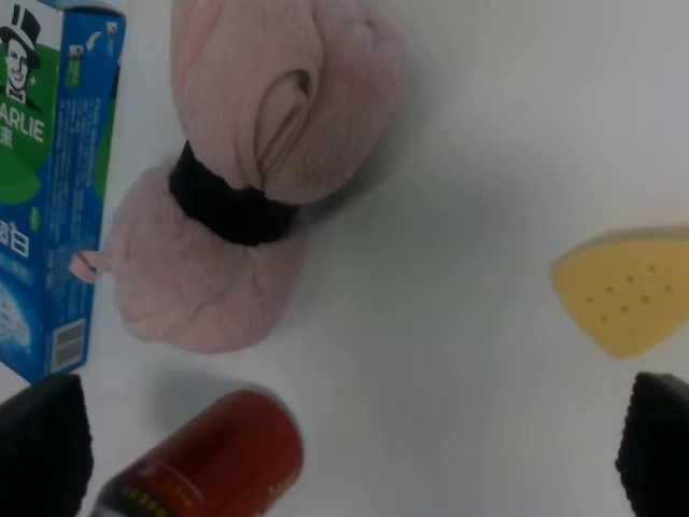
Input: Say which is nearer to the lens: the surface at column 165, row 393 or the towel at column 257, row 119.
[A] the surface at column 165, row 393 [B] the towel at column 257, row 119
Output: [B] the towel at column 257, row 119
